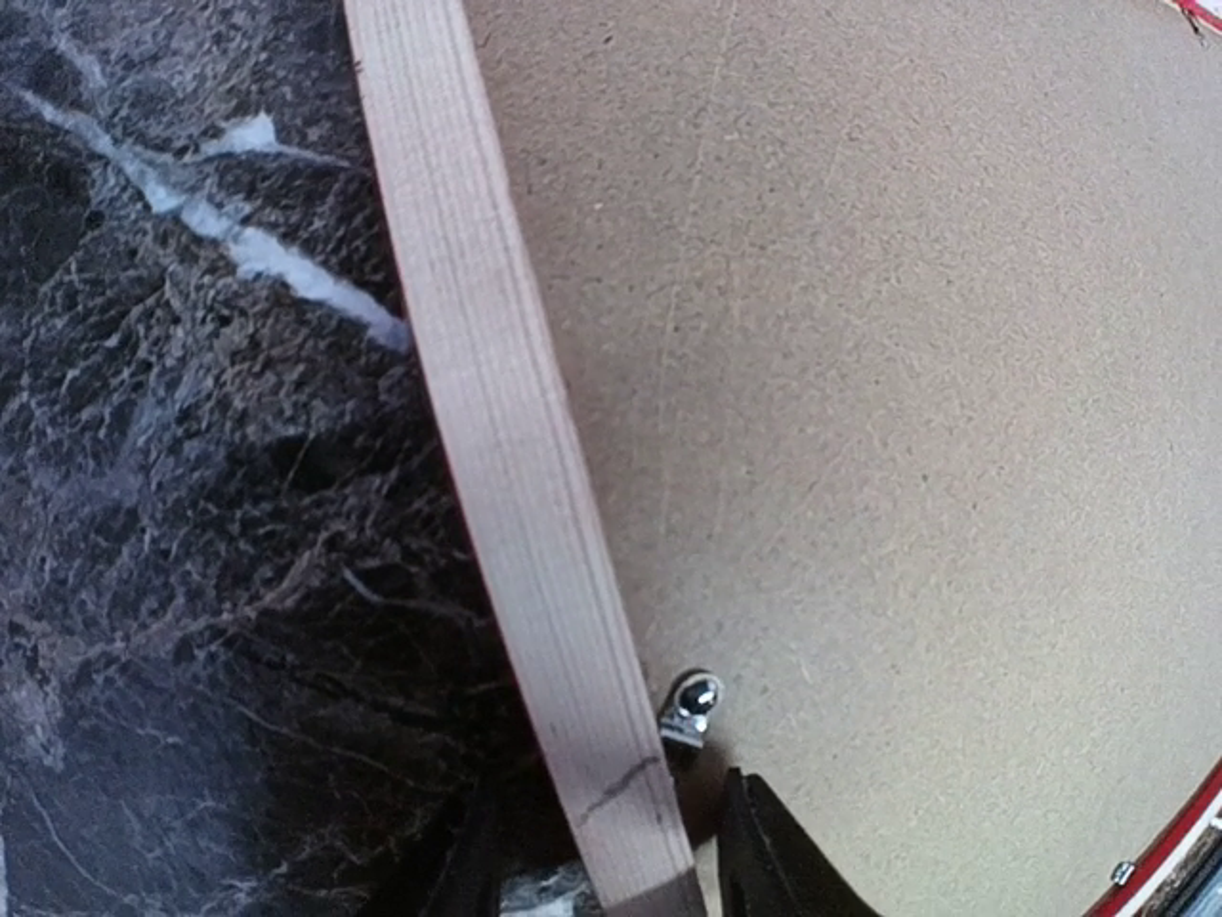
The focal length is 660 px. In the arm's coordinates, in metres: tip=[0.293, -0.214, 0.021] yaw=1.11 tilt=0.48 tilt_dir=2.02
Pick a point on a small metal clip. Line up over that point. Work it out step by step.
Small metal clip: pixel (692, 703)
Spot straight below the gripper: (610, 807)
Gap right in the picture ≈ 0.015 m
Gap up in the picture ≈ 0.014 m
Picture right, in the arm's axes = (cos(yaw), sin(yaw)) = (cos(1.11), sin(1.11)) = (0.445, 0.896)
Picture up, in the arm's axes = (-sin(yaw), cos(yaw)) = (-0.896, 0.445)
Move = gap right × picture right + gap up × picture up = 0.015 × (0.445, 0.896) + 0.014 × (-0.896, 0.445) = (-0.006, 0.020) m
Goal = tip + move = (0.293, -0.214) + (-0.006, 0.020) = (0.287, -0.194) m
Length of the move = √((-0.006)² + 0.020²) = 0.021 m
Lined up before moving (within 0.02 m)? 0.021 ≥ 0.02, so no
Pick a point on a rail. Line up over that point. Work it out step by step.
Rail: pixel (497, 421)
Spot straight below the gripper: (610, 807)
Gap right in the picture ≈ -0.015 m
Gap up in the picture ≈ 0.060 m
Picture right, in the arm's axes = (cos(yaw), sin(yaw)) = (cos(1.11), sin(1.11)) = (0.445, 0.896)
Picture up, in the arm's axes = (-sin(yaw), cos(yaw)) = (-0.896, 0.445)
Move = gap right × picture right + gap up × picture up = -0.015 × (0.445, 0.896) + 0.060 × (-0.896, 0.445) = (-0.060, 0.013) m
Goal = tip + move = (0.293, -0.214) + (-0.060, 0.013) = (0.233, -0.201) m
Length of the move = √((-0.060)² + 0.013²) = 0.061 m
Lined up before moving (within 0.02 m)? 0.061 ≥ 0.02, so no
